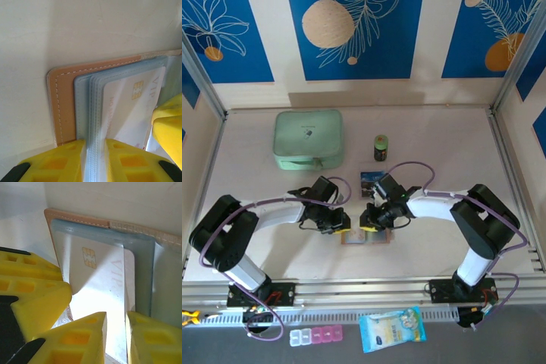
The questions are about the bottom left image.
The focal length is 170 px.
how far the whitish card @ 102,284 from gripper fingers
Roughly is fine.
Approx. 2 cm.
